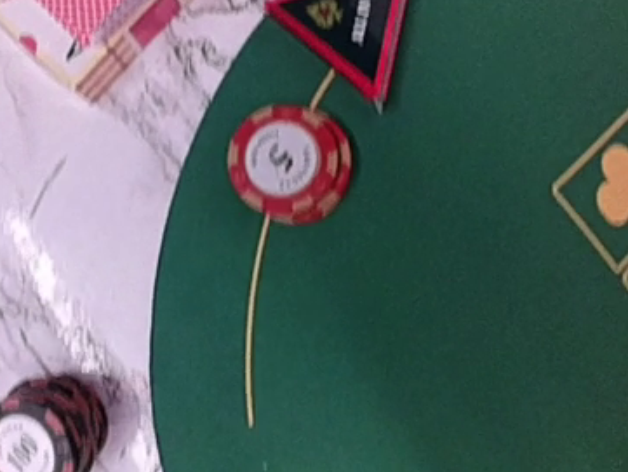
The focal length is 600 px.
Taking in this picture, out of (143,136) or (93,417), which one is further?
(143,136)

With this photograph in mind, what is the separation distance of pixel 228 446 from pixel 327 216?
0.094 metres

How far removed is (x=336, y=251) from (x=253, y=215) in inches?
1.33

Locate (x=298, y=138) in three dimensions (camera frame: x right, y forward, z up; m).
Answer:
(-0.006, 0.215, 0.035)

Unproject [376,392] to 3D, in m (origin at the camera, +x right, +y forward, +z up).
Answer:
(0.023, 0.215, -0.057)

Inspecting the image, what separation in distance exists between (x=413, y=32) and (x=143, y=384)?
17.4 cm

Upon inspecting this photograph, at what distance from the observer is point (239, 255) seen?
0.221 metres

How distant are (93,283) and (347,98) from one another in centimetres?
12.2

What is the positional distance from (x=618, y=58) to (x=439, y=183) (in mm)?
100

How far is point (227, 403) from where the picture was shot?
8.49 inches

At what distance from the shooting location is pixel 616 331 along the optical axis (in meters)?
0.214

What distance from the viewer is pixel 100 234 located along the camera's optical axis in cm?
22.6

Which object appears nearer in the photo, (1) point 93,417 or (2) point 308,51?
(1) point 93,417

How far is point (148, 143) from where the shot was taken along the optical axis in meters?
0.229

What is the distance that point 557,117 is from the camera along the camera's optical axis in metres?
0.224

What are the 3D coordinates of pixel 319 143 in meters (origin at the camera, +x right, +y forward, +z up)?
(0.002, 0.215, 0.033)

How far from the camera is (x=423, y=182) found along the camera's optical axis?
0.223 m

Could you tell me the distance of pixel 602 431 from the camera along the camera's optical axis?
0.210 meters

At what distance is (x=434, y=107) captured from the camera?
0.740 ft

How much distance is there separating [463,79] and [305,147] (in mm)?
70
